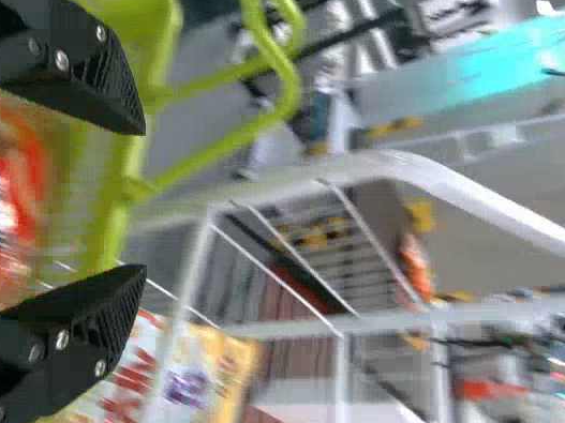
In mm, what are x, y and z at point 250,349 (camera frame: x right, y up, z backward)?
(-40, -175, -541)

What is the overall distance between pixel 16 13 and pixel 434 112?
7.298 ft

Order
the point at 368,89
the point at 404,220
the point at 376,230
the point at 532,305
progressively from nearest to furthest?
1. the point at 532,305
2. the point at 376,230
3. the point at 404,220
4. the point at 368,89

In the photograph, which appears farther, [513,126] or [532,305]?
[513,126]

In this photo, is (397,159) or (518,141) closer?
(397,159)

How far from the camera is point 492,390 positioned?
5193 mm

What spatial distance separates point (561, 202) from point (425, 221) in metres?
0.53

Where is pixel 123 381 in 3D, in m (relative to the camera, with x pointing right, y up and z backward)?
(-0.167, -0.180, -0.454)

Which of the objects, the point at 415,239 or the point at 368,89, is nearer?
the point at 415,239

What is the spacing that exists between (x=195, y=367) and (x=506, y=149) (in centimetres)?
165.3

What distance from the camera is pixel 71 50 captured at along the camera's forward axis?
0.12m

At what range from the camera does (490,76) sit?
6.480 ft

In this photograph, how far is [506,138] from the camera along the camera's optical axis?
67.89 inches

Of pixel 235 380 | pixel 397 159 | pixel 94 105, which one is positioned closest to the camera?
pixel 94 105

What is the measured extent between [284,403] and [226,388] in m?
1.33

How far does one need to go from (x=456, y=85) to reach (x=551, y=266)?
0.97 meters

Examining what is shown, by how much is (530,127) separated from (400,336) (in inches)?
42.04

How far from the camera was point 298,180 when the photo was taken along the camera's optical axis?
0.966 ft

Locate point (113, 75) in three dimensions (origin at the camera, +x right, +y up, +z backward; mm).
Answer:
(-57, 46, -142)

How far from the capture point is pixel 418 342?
3.981 feet

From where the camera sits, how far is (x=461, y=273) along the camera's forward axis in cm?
207.9

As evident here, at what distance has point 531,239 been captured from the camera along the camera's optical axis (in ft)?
0.99

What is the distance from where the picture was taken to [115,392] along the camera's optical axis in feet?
1.46
